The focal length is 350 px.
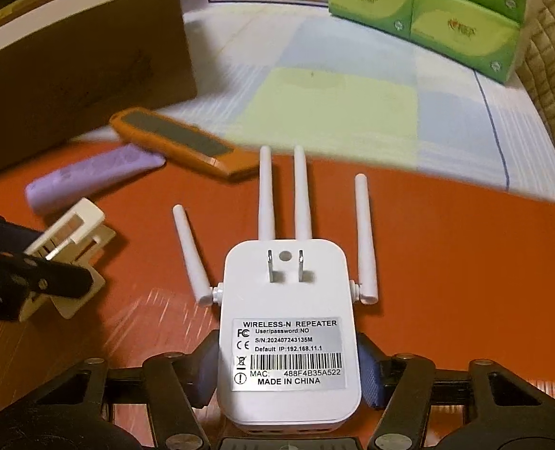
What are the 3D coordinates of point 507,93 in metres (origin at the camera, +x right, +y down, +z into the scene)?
(0.253, -0.153, 0.319)

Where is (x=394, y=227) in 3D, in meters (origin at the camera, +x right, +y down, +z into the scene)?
(0.073, 0.001, 0.215)

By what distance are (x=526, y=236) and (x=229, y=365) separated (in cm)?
21.3

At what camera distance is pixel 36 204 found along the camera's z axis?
0.722 ft

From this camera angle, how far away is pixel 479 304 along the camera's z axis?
0.582 ft

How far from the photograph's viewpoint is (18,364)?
166 mm

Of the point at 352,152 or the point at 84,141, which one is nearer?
the point at 352,152

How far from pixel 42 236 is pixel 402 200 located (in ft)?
0.777

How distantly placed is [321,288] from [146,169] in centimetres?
18.4

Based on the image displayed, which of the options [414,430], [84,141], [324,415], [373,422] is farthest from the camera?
[84,141]

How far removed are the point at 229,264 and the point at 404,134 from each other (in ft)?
0.651

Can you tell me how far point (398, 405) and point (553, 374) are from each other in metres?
0.157

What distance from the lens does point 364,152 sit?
0.259m

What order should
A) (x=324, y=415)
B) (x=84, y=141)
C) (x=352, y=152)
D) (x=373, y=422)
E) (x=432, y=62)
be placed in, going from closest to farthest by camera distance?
(x=324, y=415) < (x=373, y=422) < (x=352, y=152) < (x=84, y=141) < (x=432, y=62)

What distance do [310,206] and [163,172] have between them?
4.58 inches

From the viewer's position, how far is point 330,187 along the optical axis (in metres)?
0.240

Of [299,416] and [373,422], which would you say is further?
[373,422]

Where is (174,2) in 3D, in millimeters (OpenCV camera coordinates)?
(-84, -182, 241)

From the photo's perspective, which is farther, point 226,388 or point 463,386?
point 226,388

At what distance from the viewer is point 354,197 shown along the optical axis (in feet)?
0.764

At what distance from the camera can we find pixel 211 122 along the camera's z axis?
29.1cm

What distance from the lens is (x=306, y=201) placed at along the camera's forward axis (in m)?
0.210

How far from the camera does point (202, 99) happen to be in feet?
1.042
